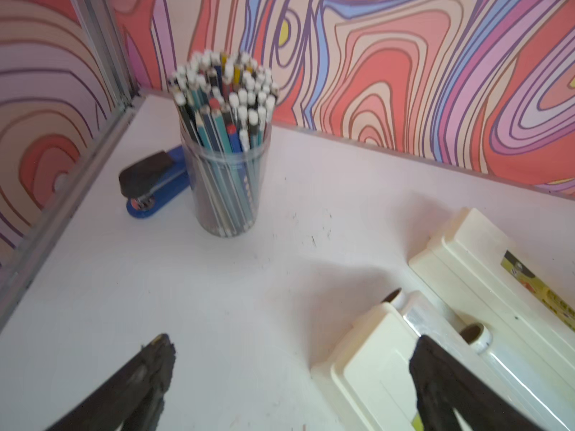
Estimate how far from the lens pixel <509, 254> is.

Approximately 31.9cm.

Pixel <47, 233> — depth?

Maybe 29.1cm.

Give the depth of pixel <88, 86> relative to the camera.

Estimated at 35.9cm.

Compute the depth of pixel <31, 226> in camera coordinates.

Approximately 29.3cm.

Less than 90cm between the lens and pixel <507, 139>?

yep

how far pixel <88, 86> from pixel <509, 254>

roughly 63.8cm

